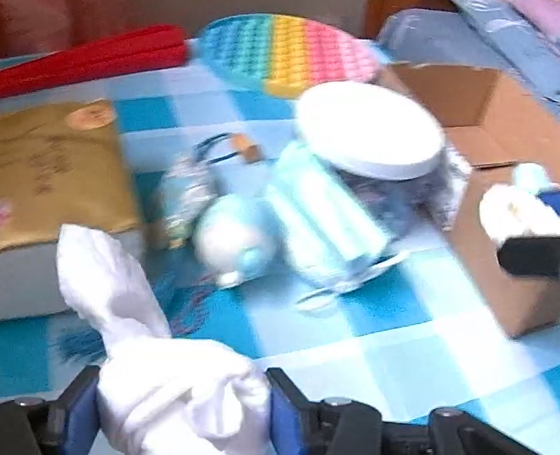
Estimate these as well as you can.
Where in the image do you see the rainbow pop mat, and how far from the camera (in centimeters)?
(287, 53), 54.2 cm

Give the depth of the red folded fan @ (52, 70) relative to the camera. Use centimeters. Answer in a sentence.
The camera's distance to the red folded fan @ (52, 70) comes out to 44.3 cm.

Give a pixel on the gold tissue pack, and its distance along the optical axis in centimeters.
(42, 180), 25.2 cm

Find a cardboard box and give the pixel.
(528, 153)

